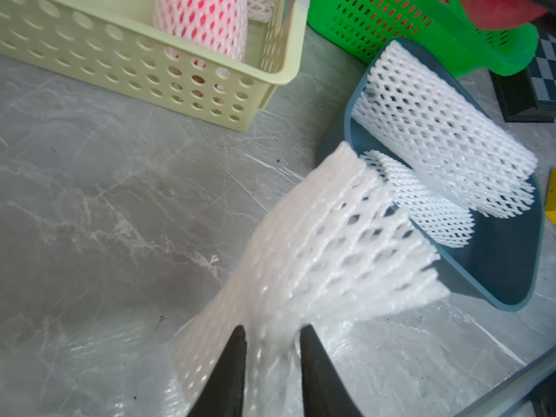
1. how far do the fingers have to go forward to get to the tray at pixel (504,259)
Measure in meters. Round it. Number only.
0.15
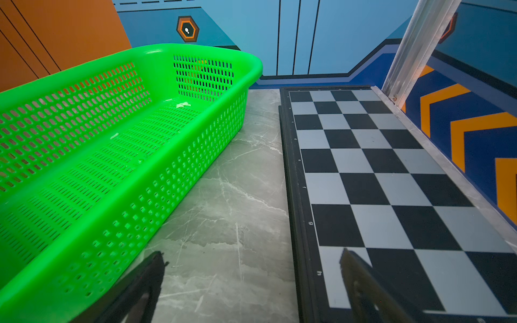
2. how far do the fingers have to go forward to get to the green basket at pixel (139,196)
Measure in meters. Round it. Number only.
0.06
